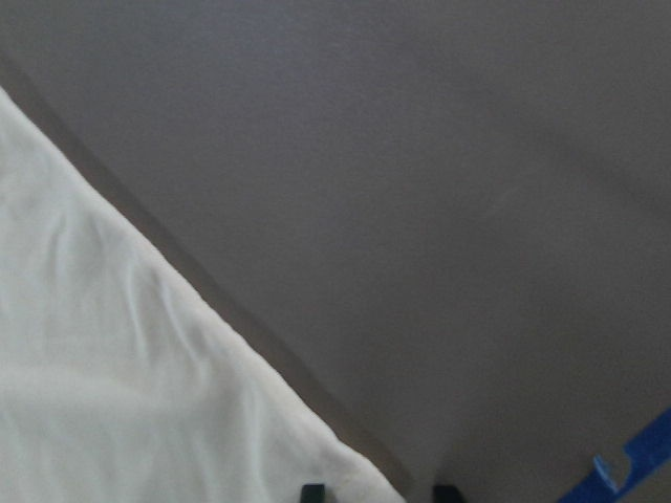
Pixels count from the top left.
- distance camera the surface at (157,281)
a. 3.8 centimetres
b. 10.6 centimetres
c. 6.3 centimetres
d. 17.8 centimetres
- d.
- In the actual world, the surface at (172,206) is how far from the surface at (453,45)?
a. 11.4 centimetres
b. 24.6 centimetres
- a.
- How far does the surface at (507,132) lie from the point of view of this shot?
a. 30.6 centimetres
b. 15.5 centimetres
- b.
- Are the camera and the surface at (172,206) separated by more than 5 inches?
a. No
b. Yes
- b.
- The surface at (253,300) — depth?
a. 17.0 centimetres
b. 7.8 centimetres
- a.
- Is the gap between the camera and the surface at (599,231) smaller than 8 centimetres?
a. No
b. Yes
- a.
